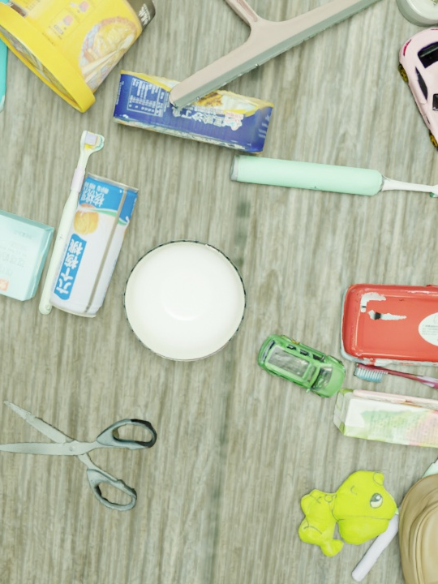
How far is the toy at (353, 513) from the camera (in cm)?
77.5
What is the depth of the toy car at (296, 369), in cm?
75.4
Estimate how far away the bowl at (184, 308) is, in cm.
73.0
